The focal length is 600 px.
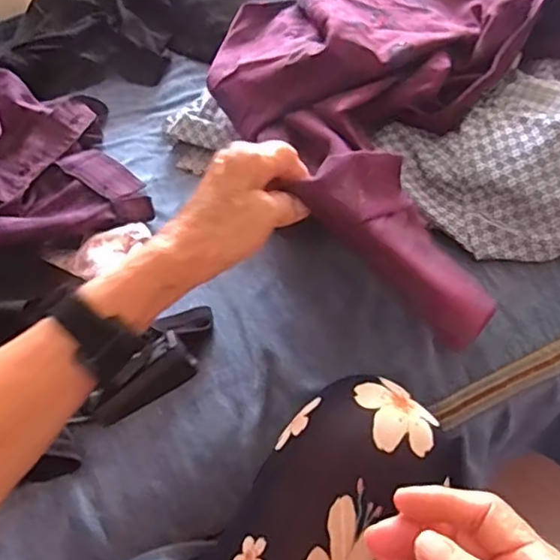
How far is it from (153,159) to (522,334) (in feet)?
1.426

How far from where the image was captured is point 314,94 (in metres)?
0.542

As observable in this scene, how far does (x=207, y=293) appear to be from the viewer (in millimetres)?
556

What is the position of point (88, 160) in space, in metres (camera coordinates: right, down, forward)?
(-0.203, -0.127, 0.639)

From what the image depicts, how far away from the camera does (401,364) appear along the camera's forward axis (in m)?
0.483

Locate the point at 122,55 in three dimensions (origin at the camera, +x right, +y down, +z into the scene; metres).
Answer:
(-0.202, -0.288, 0.773)

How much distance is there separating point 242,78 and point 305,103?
0.271ft

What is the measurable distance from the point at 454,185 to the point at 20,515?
0.445m

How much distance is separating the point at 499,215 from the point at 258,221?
10.44 inches

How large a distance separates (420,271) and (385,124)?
8.61 inches

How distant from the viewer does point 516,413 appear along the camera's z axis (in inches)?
20.60

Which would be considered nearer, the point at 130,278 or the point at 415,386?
the point at 130,278

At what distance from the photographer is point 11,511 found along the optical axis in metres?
0.445

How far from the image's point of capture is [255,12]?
2.221 feet

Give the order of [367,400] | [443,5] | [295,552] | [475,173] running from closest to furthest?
[295,552]
[367,400]
[475,173]
[443,5]

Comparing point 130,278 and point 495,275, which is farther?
point 495,275

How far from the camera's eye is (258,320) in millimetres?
518

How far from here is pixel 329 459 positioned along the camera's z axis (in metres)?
0.356

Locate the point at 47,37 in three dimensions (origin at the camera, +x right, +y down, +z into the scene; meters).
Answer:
(-0.300, -0.313, 0.780)

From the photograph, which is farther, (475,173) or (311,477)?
(475,173)

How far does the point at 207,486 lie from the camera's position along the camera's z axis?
462 mm

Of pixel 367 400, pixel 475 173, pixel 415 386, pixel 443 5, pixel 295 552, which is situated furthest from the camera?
pixel 443 5

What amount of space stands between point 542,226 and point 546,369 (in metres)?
0.126
